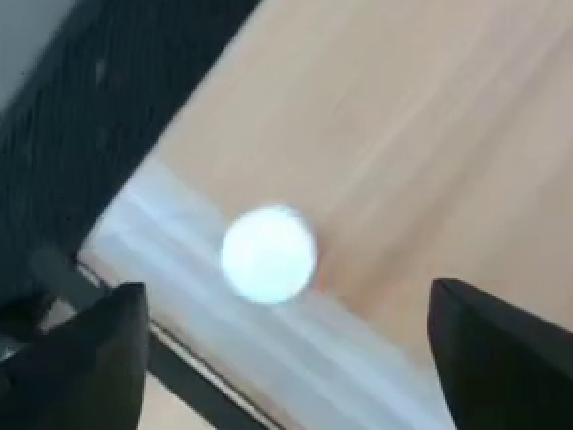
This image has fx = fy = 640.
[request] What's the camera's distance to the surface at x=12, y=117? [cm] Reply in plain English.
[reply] By my estimate, the surface at x=12, y=117 is 70.2 cm from the camera.
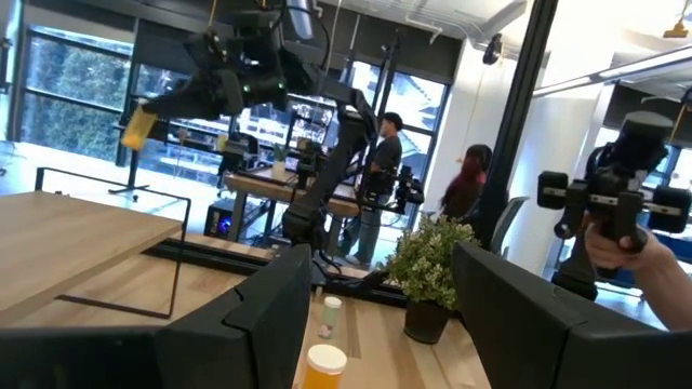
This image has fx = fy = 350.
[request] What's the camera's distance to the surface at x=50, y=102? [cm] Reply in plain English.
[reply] By my estimate, the surface at x=50, y=102 is 383.9 cm from the camera.
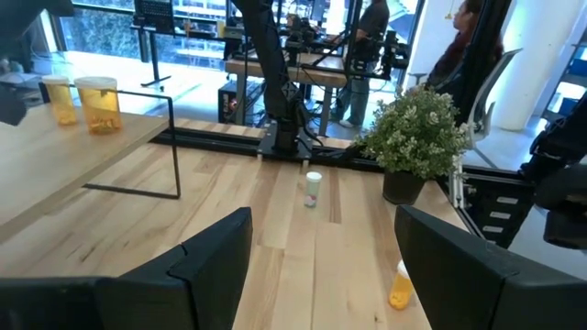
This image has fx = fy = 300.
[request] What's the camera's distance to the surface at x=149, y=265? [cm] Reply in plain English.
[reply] By my estimate, the surface at x=149, y=265 is 6.4 cm from the camera.
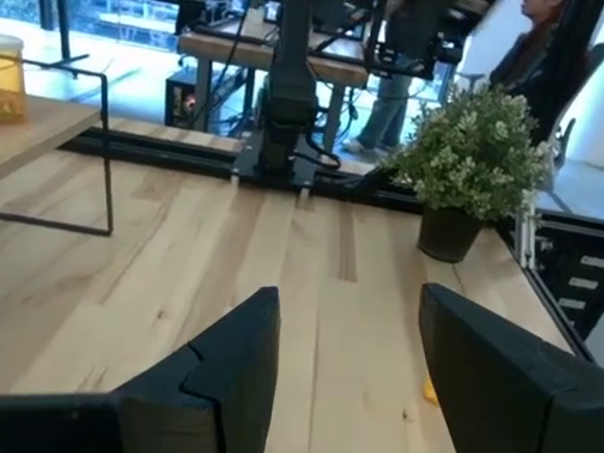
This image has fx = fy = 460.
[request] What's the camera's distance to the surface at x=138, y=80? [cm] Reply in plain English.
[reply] By my estimate, the surface at x=138, y=80 is 376.4 cm from the camera.
